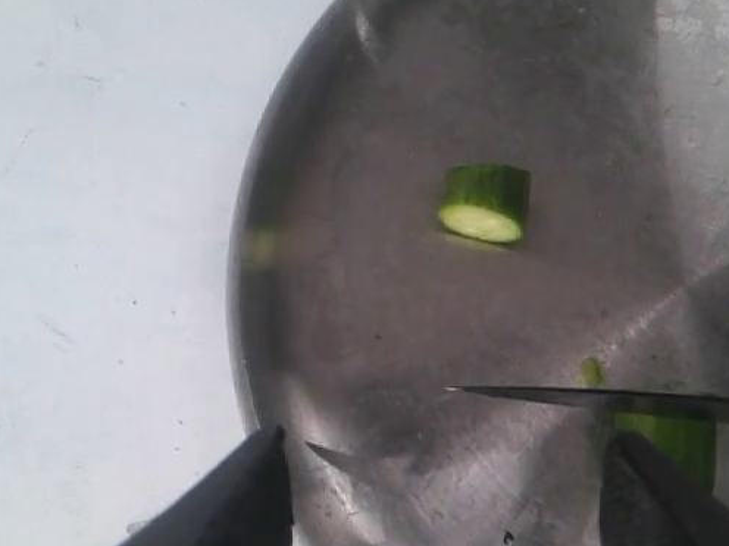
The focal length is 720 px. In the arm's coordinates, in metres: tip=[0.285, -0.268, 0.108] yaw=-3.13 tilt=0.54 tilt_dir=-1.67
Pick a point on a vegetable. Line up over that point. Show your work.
Vegetable: pixel (684, 443)
Going straight down, the gripper lands at: (426, 460)
Error right in the image ≈ 0.059 m
Error up in the image ≈ 0.005 m
Image right, in the arm's axes = (cos(yaw), sin(yaw)) = (cos(-3.13), sin(-3.13)) = (-1.000, -0.012)
Image up, in the arm's axes = (-sin(yaw), cos(yaw)) = (0.012, -1.000)
Move = error right * image right + error up * image up = 0.059 * (-1.000, -0.012) + 0.005 * (0.012, -1.000) = (-0.059, -0.006) m
Target = tip + move = (0.285, -0.268) + (-0.059, -0.006) = (0.226, -0.274) m
Length of the move = sqrt((-0.059)^2 + (-0.006)^2) = 0.059 m
Lined up before the move (within 0.02 m)? 0.059 >= 0.02, so no
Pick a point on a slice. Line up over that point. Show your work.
Slice: pixel (485, 204)
Going straight down, the gripper lands at: (426, 460)
Error right in the image ≈ 0.012 m
Error up in the image ≈ 0.061 m
Image right, in the arm's axes = (cos(yaw), sin(yaw)) = (cos(-3.13), sin(-3.13)) = (-1.000, -0.012)
Image up, in the arm's axes = (-sin(yaw), cos(yaw)) = (0.012, -1.000)
Move = error right * image right + error up * image up = 0.012 * (-1.000, -0.012) + 0.061 * (0.012, -1.000) = (-0.011, -0.061) m
Target = tip + move = (0.285, -0.268) + (-0.011, -0.061) = (0.274, -0.329) m
Length of the move = sqrt((-0.011)^2 + (-0.061)^2) = 0.062 m
Lined up before the move (within 0.02 m)? 0.062 >= 0.02, so no
